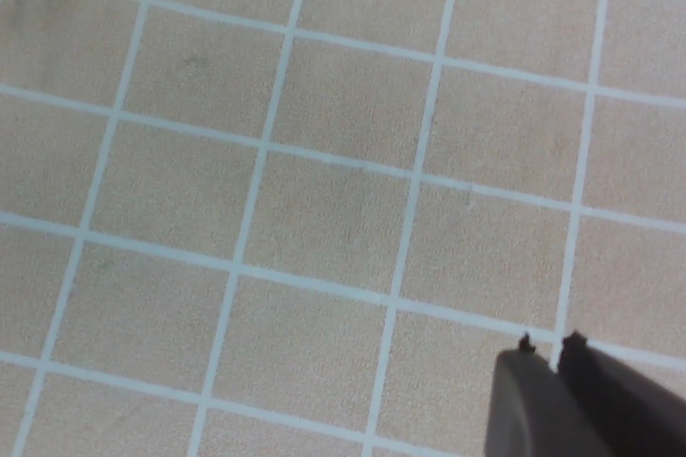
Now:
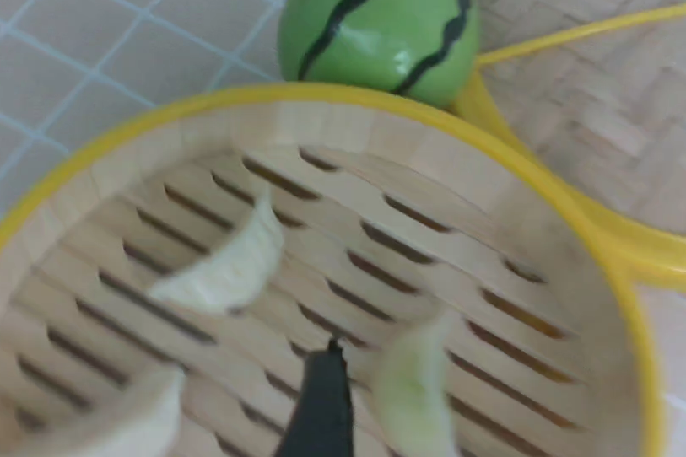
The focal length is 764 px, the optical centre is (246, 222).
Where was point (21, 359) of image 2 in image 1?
out of view
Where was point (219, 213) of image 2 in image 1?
out of view
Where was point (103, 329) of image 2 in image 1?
out of view
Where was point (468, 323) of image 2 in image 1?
out of view
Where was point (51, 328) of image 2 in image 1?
out of view
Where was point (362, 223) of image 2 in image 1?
out of view
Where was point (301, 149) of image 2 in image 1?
out of view
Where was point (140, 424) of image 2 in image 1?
out of view
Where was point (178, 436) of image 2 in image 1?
out of view
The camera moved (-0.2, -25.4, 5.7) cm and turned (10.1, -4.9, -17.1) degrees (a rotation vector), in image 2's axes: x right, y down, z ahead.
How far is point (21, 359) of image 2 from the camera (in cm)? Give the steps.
In image 1: out of view, so can't triangulate
Depth by eye ≈ 25.1 cm
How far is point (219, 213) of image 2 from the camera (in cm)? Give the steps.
In image 1: out of view, so can't triangulate
Depth by eye ≈ 27.5 cm
